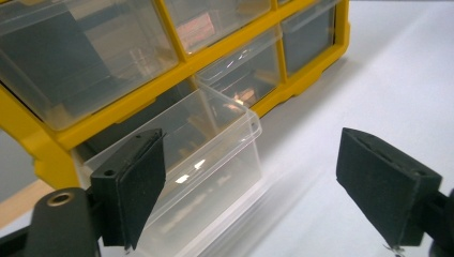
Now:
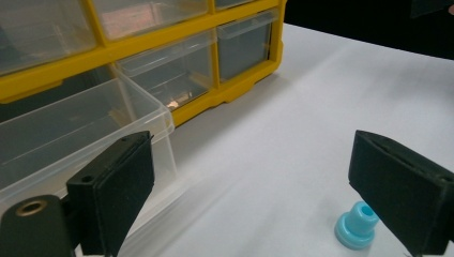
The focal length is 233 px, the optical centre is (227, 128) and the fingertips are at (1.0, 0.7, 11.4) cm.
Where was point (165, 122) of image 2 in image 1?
[252, 126]
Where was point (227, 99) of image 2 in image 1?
[296, 92]
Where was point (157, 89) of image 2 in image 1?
[226, 92]
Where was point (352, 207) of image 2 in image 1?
out of view
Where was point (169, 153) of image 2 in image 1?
[255, 154]
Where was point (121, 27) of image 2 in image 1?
[191, 40]
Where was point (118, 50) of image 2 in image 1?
[196, 63]
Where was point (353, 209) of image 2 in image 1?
out of view
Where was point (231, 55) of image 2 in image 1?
[296, 47]
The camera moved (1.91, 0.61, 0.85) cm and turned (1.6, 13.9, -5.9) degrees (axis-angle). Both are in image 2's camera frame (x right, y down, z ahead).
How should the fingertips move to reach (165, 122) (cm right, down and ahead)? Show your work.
Match in image 1: (252, 126)
Lens distortion: small
Corrected for the turn = (252, 126) rotated by (-1.6, -13.9, 5.9) degrees = (195, 132)
Disparity in x = 195 - 165 = 30 px
Pixels from centre = 195 - 227 = -32 px
Depth = (focal length * move right - pixels from centre * move ahead) / disparity = (233 * 1.91 - (-32) * 0.85) / 30 = (445.03 - (-27.2)) / 30 = 472.23 / 30 = 15.7 cm
Right of the camera = (x - centre x) * depth / focal length = (165 - 227) * 15.7 / 233 = -4.2 cm
Down from the camera = (y - centre y) * depth / focal length = (122 - 128) * 15.7 / 233 = -0.4 cm
From the fingertips = (right, down, depth) - fingertips = (-4.2, -0.4, 15.7) - (1.0, 0.7, 11.4) = (-5.2, -1.1, 4.3) cm
Between the fingers? no
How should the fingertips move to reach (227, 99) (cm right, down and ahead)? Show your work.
Match in image 1: (296, 92)
Lens distortion: small
Corrected for the turn = (296, 92) rotated by (-1.6, -13.9, 5.9) degrees = (240, 104)
Disparity in x = 240 - 227 = 13 px
Pixels from centre = 240 - 227 = 13 px
Depth = (focal length * move right - pixels from centre * move ahead) / disparity = (233 * 1.91 - 13 * 0.85) / 13 = (445.03 - 11.05) / 13 = 433.98 / 13 = 33.4 cm
Right of the camera = (x - centre x) * depth / focal length = (227 - 227) * 33.4 / 233 = 0.0 cm
Down from the camera = (y - centre y) * depth / focal length = (99 - 128) * 33.4 / 233 = -4.2 cm
From the fingertips = (right, down, depth) - fingertips = (0.0, -4.2, 33.4) - (1.0, 0.7, 11.4) = (-1.0, -4.9, 22.0) cm
Between the fingers? no
